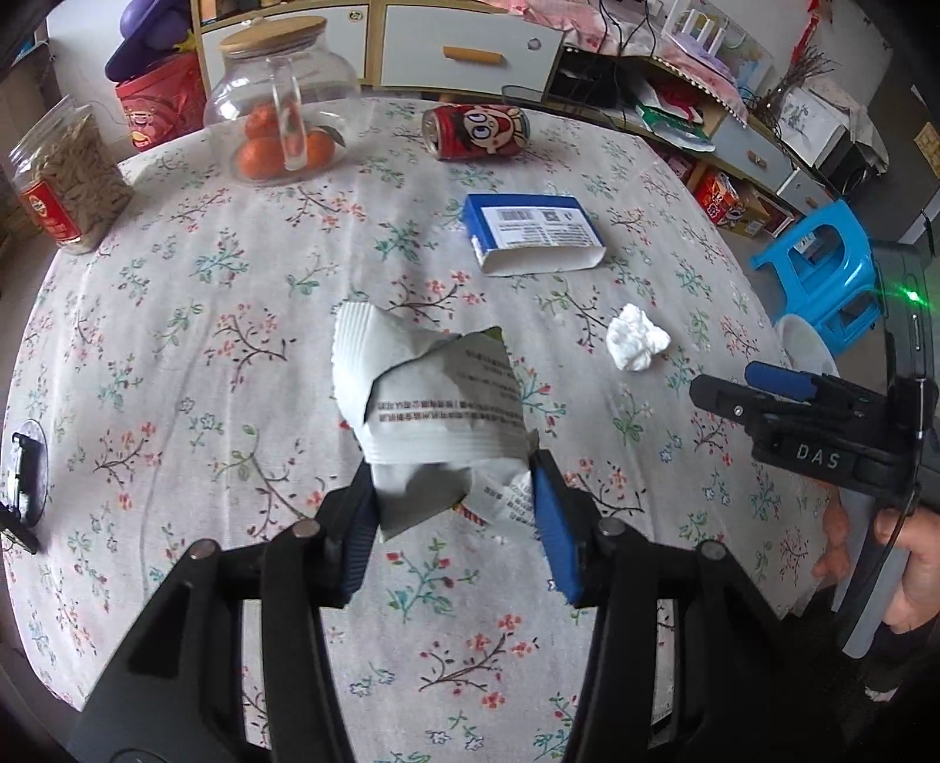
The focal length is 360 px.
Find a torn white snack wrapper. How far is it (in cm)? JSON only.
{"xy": [432, 409], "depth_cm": 9.4}
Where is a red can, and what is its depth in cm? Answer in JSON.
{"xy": [494, 128], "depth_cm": 25.2}
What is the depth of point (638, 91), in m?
0.691
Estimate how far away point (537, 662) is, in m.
0.132
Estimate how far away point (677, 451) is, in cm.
19.7
